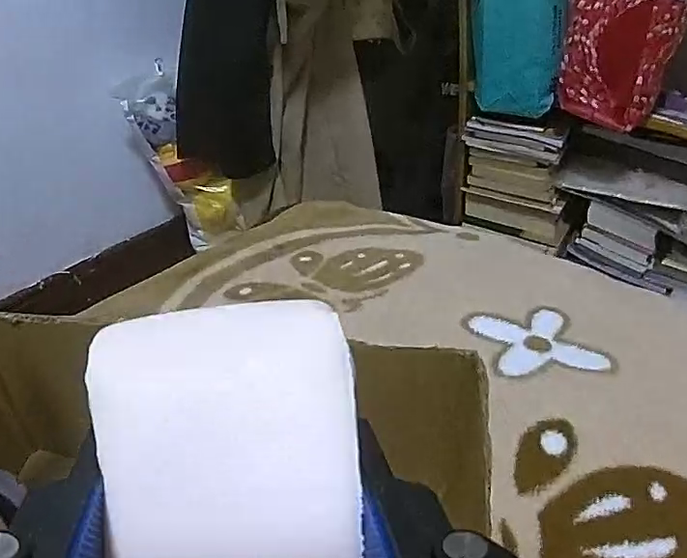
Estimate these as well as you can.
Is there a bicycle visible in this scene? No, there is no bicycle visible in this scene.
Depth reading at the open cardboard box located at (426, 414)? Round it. approximately 24 centimetres
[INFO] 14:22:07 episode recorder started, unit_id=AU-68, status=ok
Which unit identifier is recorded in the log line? AU-68
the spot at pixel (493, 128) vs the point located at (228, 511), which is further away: the spot at pixel (493, 128)
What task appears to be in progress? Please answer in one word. Packing
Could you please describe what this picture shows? A gripper holds a smooth white object above an open cardboard box on a beige and brown patterned fabric surface, with hanging garments, bags and stacks of books in the background.
